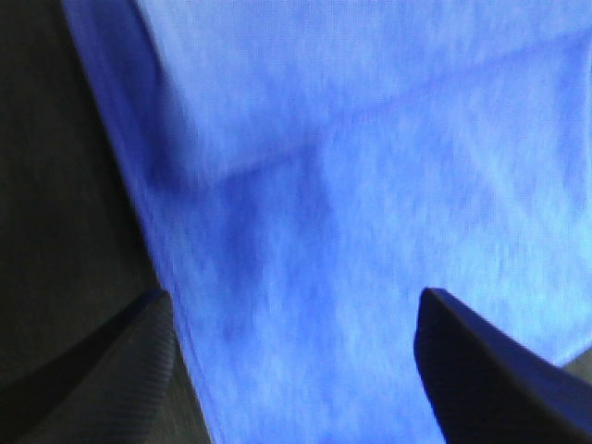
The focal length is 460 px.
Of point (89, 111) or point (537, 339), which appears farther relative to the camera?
point (537, 339)

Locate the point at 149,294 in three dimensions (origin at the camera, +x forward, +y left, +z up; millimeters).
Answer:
(111, 35, -22)

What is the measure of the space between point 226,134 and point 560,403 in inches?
4.81

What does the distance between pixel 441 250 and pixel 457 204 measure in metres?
0.023

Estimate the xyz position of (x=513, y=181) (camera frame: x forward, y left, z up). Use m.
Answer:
(0.233, -0.111, 0.010)

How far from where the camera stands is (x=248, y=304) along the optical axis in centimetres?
16.6

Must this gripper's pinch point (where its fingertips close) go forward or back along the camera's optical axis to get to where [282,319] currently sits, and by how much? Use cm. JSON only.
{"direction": "forward", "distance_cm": 5.3}

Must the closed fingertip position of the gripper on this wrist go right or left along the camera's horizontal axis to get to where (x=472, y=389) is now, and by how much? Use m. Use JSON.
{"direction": "right", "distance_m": 0.035}

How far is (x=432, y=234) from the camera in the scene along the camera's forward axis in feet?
0.686

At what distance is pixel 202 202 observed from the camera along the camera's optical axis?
15.6cm

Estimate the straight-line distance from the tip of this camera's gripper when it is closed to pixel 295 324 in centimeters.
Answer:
5.8

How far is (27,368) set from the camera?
134 millimetres

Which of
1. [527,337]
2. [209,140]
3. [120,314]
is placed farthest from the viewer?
[527,337]

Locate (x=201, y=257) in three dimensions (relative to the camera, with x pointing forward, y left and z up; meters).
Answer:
(0.157, 0.032, -0.019)

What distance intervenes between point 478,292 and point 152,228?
0.524 ft

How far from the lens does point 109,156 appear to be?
14.2 cm

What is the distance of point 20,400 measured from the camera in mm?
69

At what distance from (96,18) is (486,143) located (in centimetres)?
17.6

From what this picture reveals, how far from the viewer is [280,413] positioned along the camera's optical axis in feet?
0.570

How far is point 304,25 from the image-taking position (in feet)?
0.562

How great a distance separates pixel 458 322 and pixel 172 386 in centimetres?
10.2

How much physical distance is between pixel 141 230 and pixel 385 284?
105 mm

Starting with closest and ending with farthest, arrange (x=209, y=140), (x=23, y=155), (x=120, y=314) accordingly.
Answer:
(x=120, y=314) → (x=23, y=155) → (x=209, y=140)

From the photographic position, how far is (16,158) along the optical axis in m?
0.131

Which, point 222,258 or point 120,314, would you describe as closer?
point 120,314

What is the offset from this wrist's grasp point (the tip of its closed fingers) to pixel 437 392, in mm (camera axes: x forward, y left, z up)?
(-13, -33, -13)

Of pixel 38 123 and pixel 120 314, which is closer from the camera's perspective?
pixel 120 314
